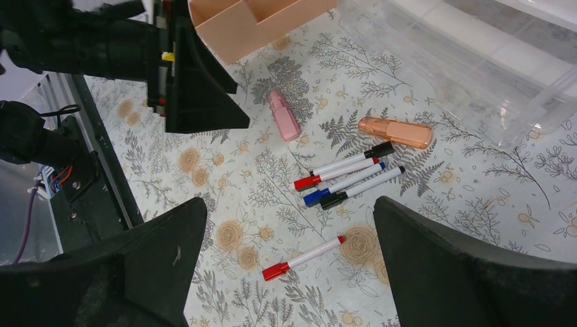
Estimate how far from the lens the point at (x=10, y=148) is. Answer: 0.452 meters
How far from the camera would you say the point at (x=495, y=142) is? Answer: 0.315 meters
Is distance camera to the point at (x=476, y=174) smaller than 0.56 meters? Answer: yes
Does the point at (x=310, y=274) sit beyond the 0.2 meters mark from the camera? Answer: yes
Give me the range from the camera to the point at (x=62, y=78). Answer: 0.689 meters
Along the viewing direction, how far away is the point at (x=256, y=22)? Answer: 0.444 meters
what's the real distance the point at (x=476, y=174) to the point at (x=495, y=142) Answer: 0.040 meters
